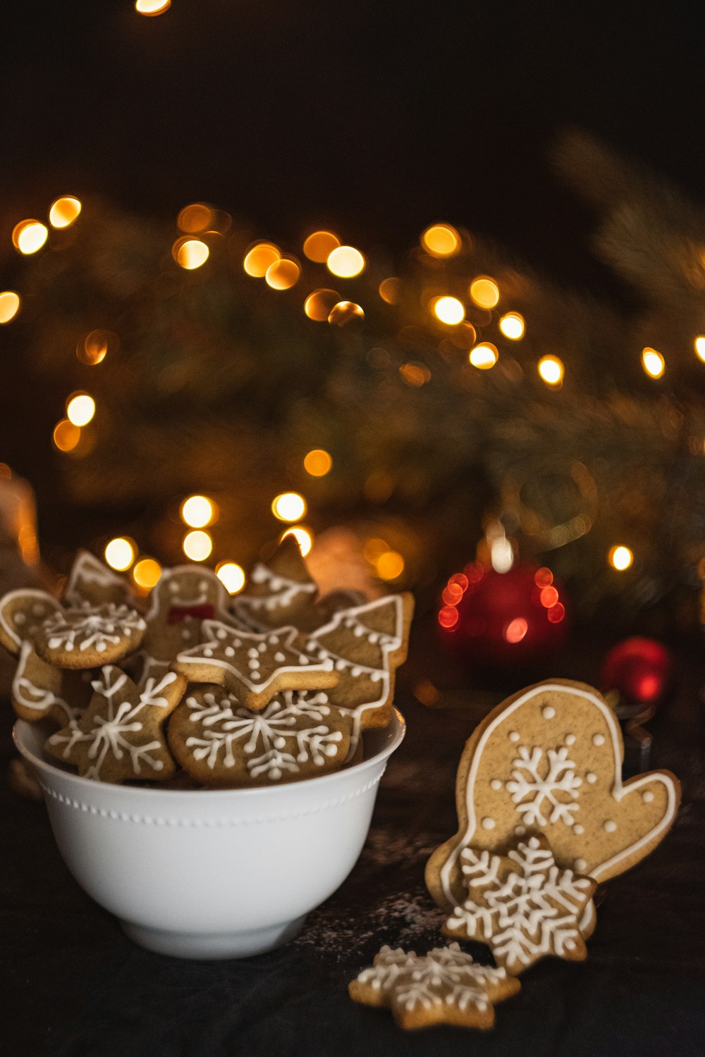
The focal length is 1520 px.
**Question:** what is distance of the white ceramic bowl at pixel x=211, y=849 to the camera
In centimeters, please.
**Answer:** 50.9 cm

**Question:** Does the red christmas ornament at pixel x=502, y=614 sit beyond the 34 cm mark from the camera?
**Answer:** yes

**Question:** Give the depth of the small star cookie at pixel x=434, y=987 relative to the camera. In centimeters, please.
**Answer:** 50.5 cm

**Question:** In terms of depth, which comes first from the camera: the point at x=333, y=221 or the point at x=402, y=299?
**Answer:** the point at x=402, y=299

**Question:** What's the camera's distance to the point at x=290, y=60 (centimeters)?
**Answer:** 92.4 cm

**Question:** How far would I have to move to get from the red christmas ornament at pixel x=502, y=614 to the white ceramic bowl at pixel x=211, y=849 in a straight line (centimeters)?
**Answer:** 29.8 cm

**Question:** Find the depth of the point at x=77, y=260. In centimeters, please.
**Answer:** 83.4 cm

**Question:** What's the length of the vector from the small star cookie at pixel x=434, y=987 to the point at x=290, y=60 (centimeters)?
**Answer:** 60.9 cm

